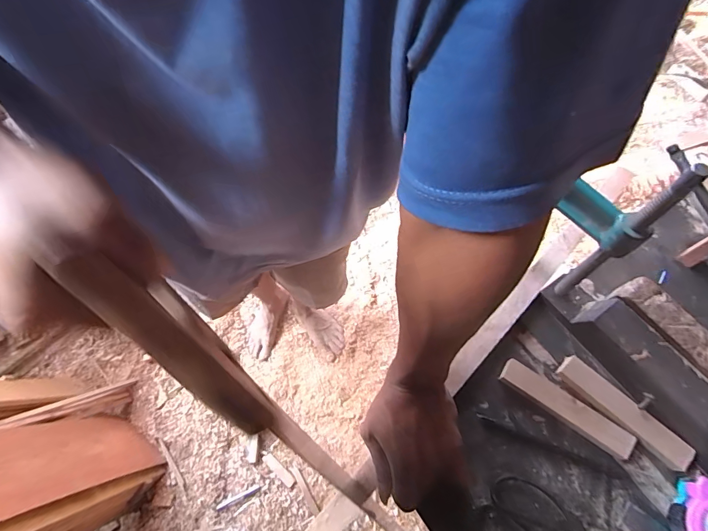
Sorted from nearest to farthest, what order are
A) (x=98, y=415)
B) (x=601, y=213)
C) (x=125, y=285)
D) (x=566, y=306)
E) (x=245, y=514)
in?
(x=125, y=285)
(x=601, y=213)
(x=566, y=306)
(x=245, y=514)
(x=98, y=415)

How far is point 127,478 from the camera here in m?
0.974

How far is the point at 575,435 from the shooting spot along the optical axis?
0.399 m

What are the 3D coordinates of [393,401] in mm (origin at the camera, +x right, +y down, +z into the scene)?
(37, 128, 364)

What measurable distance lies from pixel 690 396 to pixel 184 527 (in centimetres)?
116.5

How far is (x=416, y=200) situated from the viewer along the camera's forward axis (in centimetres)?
19.6

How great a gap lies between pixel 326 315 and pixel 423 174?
41.31 inches

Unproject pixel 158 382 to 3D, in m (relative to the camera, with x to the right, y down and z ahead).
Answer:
(-0.614, 0.370, 1.222)

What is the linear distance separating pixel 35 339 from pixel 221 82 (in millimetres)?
1457

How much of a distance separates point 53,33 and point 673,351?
0.538 meters

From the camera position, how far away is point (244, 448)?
107.7cm

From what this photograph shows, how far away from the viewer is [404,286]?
0.900 feet

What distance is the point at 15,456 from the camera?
810 mm

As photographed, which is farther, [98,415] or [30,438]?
[98,415]

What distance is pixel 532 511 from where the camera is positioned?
375 mm

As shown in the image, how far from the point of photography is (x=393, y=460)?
347 mm

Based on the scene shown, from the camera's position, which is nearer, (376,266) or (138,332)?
(138,332)

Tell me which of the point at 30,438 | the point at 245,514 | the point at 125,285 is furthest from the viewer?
the point at 245,514

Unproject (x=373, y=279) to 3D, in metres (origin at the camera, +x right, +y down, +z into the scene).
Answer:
(0.063, 0.044, 1.238)

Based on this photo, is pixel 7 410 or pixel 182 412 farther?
pixel 182 412

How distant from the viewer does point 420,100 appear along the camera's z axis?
0.158 m

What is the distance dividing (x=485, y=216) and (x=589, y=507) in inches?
14.34

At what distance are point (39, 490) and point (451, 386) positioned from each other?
0.902 m
